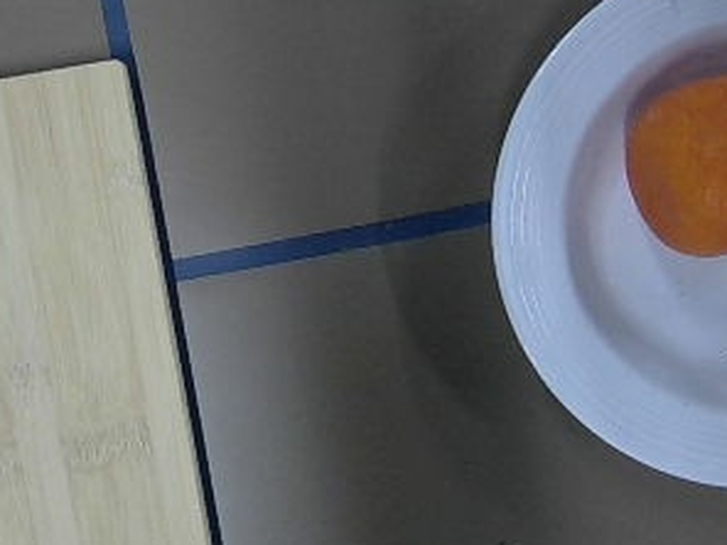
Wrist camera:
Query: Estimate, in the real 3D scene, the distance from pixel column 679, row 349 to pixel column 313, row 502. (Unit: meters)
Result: 0.171 m.
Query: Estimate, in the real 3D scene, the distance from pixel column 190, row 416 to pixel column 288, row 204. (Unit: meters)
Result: 0.103 m.
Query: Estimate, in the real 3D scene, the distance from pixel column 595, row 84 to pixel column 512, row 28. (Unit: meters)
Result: 0.048 m.
